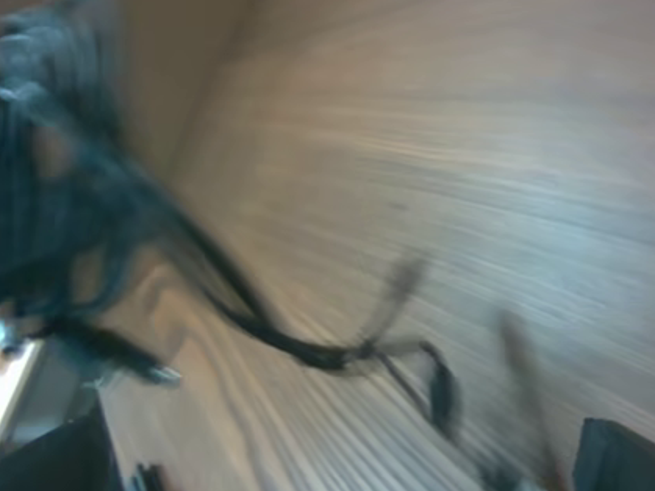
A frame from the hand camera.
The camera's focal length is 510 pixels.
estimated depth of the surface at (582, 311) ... 0.225 metres
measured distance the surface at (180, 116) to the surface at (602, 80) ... 0.671 metres
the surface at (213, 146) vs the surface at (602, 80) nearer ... the surface at (602, 80)
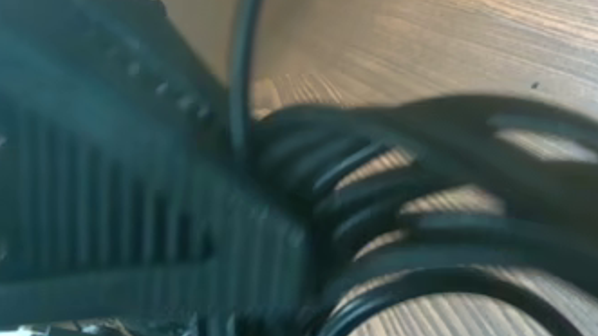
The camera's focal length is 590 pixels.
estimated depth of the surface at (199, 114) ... 0.091 metres
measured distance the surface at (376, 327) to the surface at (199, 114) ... 0.322 metres
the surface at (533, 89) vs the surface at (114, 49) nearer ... the surface at (114, 49)
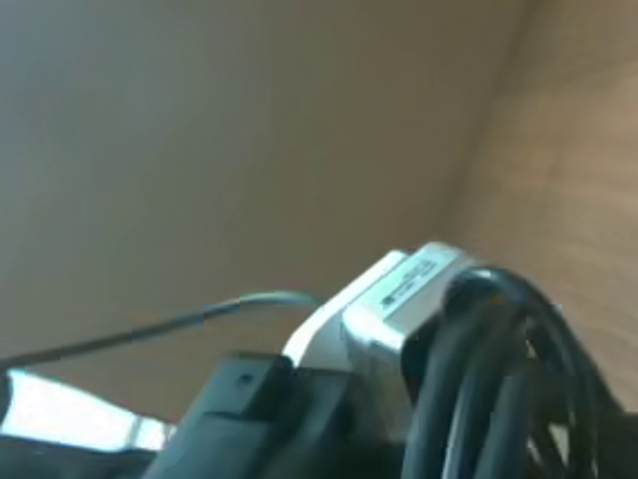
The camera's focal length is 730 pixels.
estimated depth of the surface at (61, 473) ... 0.163 metres
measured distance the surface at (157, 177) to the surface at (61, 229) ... 0.124 metres
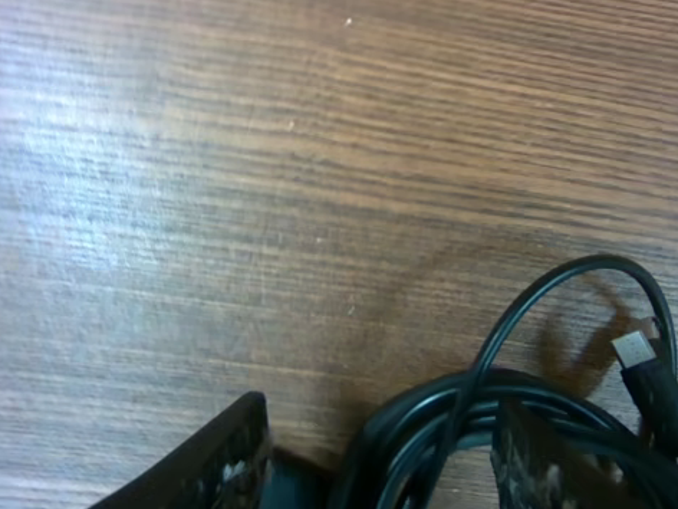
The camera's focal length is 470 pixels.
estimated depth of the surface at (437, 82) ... 0.126 metres
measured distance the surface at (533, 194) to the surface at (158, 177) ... 0.101 metres
